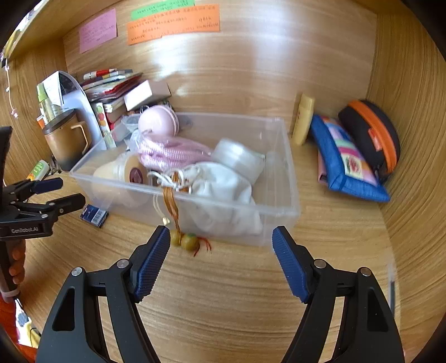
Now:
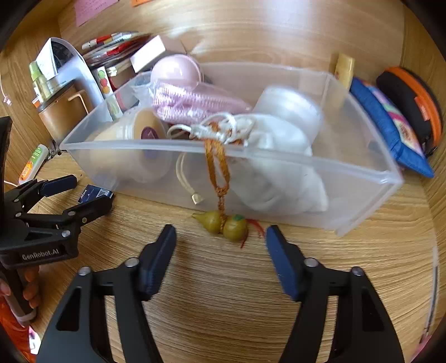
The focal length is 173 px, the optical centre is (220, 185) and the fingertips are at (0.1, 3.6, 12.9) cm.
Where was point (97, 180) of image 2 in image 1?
[95, 201]
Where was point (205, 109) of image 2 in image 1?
[173, 160]
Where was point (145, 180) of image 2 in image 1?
[131, 205]
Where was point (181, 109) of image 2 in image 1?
[156, 160]
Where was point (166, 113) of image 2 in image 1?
[146, 161]
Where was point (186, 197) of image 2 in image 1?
[159, 219]
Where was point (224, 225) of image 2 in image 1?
[181, 239]
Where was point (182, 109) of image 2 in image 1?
[157, 160]
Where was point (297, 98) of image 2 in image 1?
[240, 151]
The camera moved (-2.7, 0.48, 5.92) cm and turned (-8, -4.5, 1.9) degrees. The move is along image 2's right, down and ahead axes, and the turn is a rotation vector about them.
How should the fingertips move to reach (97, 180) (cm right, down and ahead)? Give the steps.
Same point in image 1: (95, 201)
Lens distortion: too large to triangulate
Depth by eye: about 14.6 cm
Right of the camera: about -12.8 cm
Down from the camera: about -0.5 cm
Offset = (right, down, depth) - fingertips = (-12.8, -0.5, 14.6) - (0.1, 3.6, 12.9) = (-12.9, -4.1, 1.7) cm
Between the fingers? no
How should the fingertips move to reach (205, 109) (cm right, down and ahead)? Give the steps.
Same point in image 1: (173, 160)
Lens distortion: too large to triangulate
Depth by eye: about 11.0 cm
Right of the camera: about -1.0 cm
Down from the camera: about -5.2 cm
Offset = (right, down, depth) - fingertips = (-1.0, -5.2, 11.0) - (0.1, 3.6, 12.9) = (-1.1, -8.8, -1.9) cm
Between the fingers? no
